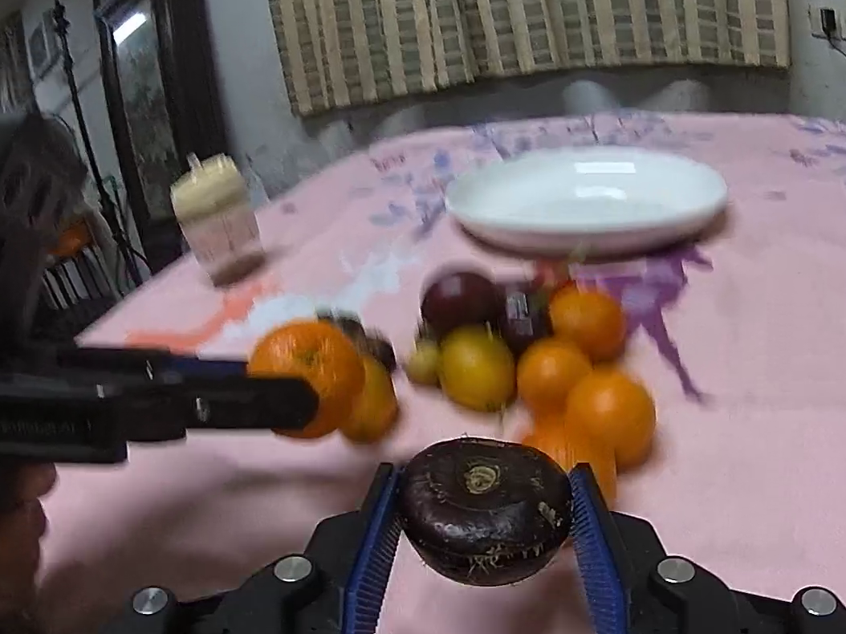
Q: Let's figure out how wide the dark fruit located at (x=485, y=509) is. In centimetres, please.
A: 3.9 cm
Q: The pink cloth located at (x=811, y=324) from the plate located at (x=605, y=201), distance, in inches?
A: 10.2 in
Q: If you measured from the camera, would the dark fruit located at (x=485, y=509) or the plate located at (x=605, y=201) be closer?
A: the dark fruit
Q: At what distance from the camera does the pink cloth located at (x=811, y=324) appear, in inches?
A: 9.7 in
